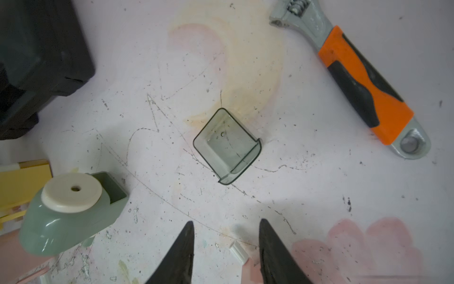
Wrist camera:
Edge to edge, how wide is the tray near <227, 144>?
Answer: 0.068 m
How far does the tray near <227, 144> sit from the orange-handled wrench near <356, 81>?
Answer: 0.129 m
